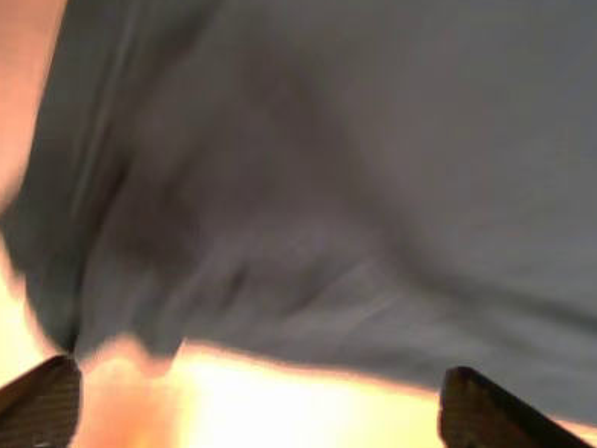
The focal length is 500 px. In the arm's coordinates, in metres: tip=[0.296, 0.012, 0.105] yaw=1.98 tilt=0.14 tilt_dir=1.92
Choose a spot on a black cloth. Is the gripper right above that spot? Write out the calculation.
Black cloth: at (390, 161)
Spot straight below the gripper: (223, 165)
Error right in the picture ≈ 0.068 m
Error up in the picture ≈ -0.001 m
Picture right, in the arm's axes = (cos(yaw), sin(yaw)) = (cos(1.98), sin(1.98)) = (-0.398, 0.917)
Picture up, in the arm's axes = (-sin(yaw), cos(yaw)) = (-0.917, -0.398)
Move = error right · picture right + error up · picture up = 0.068 · (-0.398, 0.917) + (-0.001) · (-0.917, -0.398) = (-0.026, 0.063) m
Target = tip + move = (0.296, 0.012) + (-0.026, 0.063) = (0.270, 0.075) m
Distance to move = √((-0.026)² + 0.063²) = 0.068 m
Lined up (within 0.02 m)? 0.068 ≥ 0.02, so no
